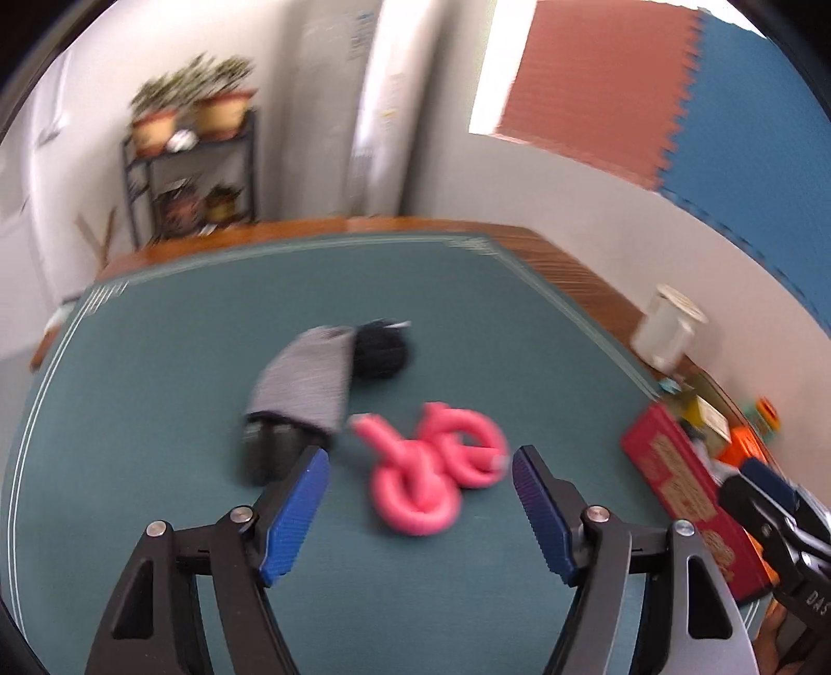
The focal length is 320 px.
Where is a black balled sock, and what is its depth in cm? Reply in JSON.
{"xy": [382, 348], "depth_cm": 24.1}
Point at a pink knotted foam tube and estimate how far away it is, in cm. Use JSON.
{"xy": [434, 468], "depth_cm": 19.3}
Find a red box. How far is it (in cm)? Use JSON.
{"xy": [681, 494], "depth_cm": 18.9}
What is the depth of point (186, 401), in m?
0.214
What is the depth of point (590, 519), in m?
0.069
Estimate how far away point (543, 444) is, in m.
0.246
